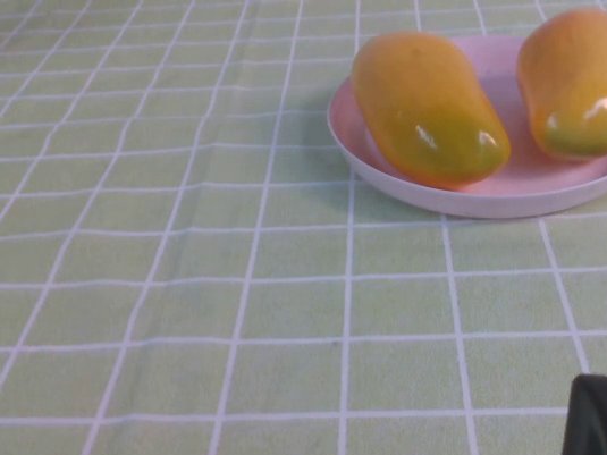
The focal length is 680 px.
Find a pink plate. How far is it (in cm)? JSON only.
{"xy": [536, 184], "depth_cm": 36.8}
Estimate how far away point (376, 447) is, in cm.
25.3
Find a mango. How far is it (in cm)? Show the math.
Location: (427, 110)
Opposite edges: (371, 137), (479, 82)
Apparent size = sqrt((479 - 371)^2 + (137 - 82)^2) = 121 px
Actual size ≈ 6.3 cm
Depth = focal length * actual size / apparent size = 680 * 6.3 / 121 = 35.4 cm
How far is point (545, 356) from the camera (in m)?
0.280
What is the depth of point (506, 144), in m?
0.339
